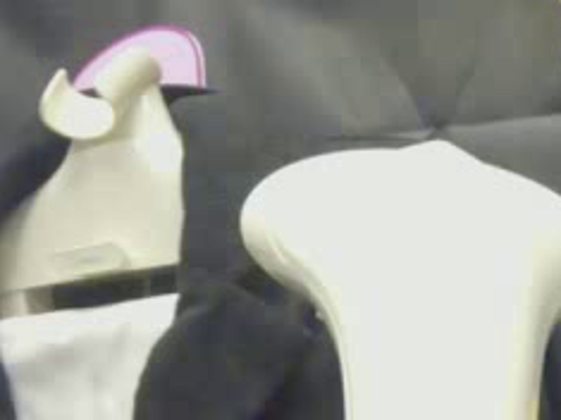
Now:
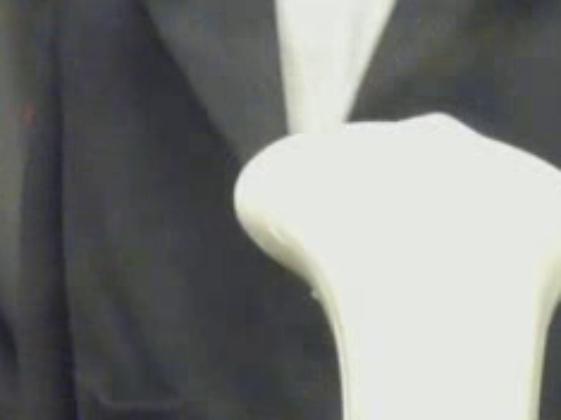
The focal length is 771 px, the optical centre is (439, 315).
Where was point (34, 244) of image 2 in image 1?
out of view
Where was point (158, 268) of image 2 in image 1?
out of view
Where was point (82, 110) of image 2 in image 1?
out of view
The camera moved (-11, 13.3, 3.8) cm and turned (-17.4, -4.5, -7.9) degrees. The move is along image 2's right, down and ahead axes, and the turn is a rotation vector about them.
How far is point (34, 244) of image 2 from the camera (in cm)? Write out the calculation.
Same point in image 1: out of view, so can't triangulate
Depth ≈ 41.7 cm
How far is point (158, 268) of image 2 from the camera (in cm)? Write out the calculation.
Same point in image 1: out of view, so can't triangulate
Depth ≈ 36.2 cm
